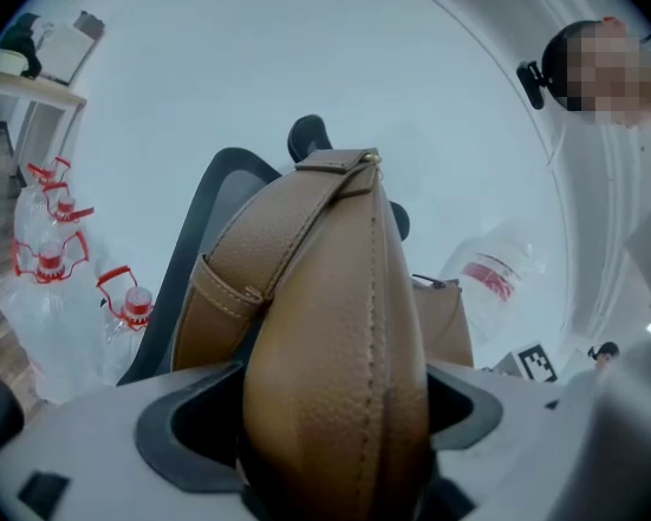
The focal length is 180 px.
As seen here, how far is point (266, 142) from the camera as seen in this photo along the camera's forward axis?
0.430 meters

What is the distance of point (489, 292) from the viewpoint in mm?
439

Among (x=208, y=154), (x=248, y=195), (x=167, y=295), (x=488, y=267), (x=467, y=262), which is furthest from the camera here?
(x=467, y=262)

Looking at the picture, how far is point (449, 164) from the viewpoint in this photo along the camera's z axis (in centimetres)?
51.8

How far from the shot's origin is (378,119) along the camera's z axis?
1.503 feet

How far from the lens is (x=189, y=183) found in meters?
0.414

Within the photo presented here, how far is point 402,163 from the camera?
503 millimetres

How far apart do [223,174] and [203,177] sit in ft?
0.129

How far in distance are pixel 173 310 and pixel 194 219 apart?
0.505ft

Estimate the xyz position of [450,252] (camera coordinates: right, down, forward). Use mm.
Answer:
(489, -38, 612)

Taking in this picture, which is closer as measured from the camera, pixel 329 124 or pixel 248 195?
pixel 248 195

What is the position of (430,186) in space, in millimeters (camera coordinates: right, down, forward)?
(354, -257, 532)

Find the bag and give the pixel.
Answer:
(327,371)

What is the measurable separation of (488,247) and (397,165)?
1.395ft

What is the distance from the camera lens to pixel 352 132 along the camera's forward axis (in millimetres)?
462

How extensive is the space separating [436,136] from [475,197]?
0.939 ft

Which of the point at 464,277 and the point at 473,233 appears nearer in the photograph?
the point at 464,277

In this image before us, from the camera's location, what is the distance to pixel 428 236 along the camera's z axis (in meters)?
0.580
